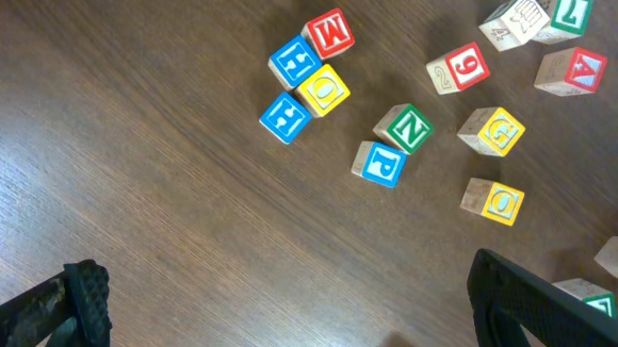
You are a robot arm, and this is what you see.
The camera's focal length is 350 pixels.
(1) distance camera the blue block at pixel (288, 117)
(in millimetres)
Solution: 271 millimetres
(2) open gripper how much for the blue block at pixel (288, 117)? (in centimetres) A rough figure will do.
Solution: 3 centimetres
